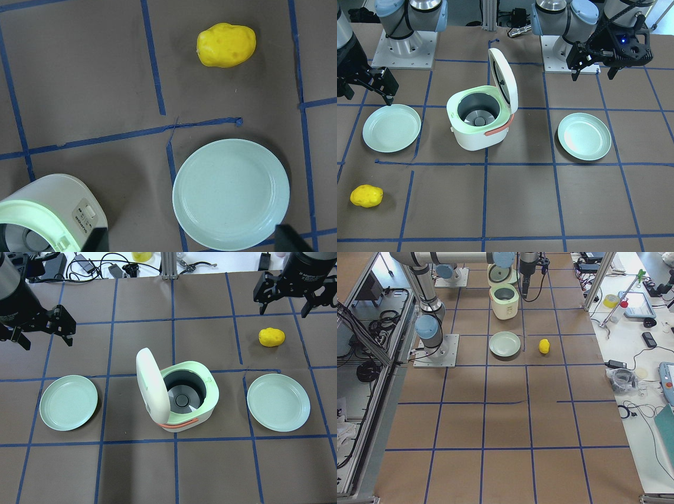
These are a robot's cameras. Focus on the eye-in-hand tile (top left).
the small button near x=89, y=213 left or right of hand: Left.
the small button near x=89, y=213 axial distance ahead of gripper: 9.5 inches.
